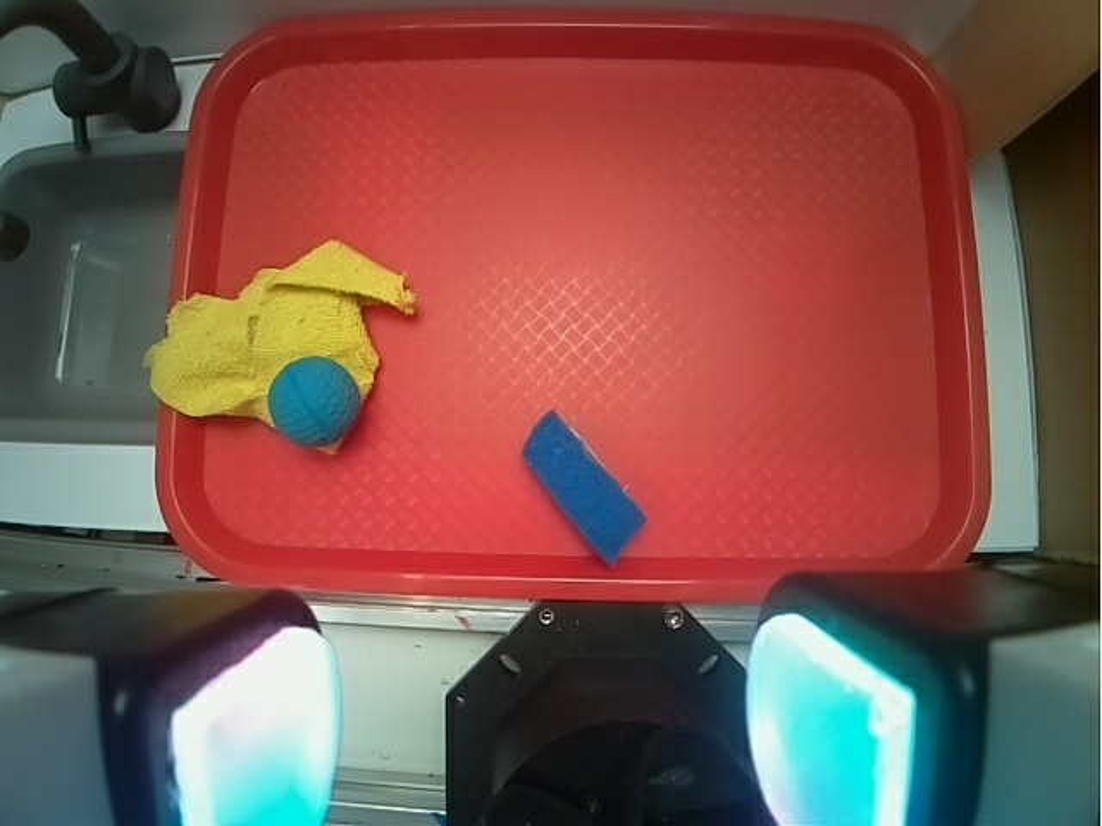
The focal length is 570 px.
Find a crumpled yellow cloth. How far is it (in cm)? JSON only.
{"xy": [257, 338], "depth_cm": 27.1}
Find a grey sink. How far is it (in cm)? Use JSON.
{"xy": [78, 295], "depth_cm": 32.5}
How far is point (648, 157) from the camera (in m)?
0.295
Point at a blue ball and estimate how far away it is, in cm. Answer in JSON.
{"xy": [314, 401], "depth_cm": 24.0}
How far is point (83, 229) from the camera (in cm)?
32.2
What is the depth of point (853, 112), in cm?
29.5
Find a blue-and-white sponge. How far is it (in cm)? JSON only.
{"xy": [582, 484], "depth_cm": 26.3}
